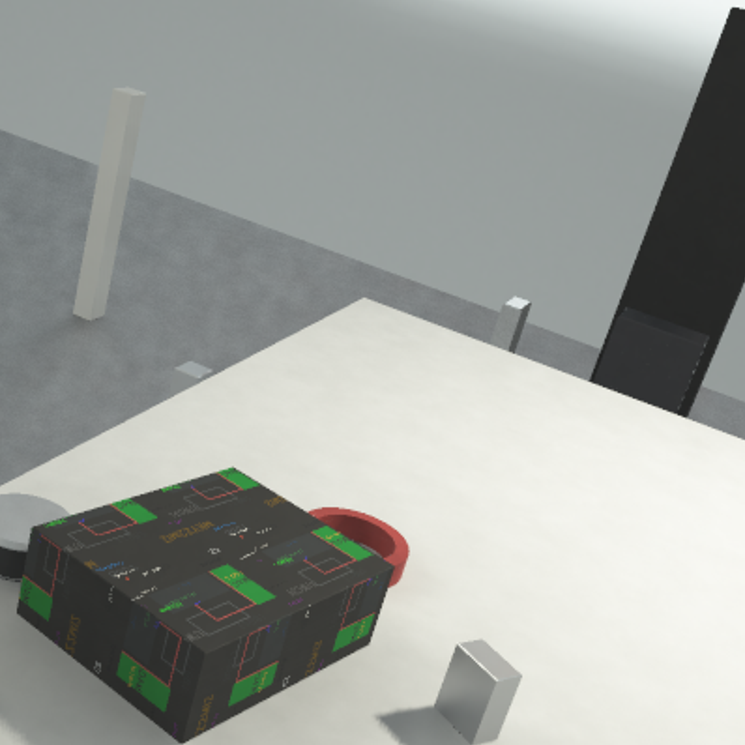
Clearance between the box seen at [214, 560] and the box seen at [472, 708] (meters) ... 0.078
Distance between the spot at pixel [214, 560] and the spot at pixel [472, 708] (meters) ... 0.217
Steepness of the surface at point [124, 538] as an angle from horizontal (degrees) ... 0
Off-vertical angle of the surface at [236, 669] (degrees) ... 0
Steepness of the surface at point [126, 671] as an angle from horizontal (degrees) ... 90
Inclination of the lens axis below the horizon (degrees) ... 20
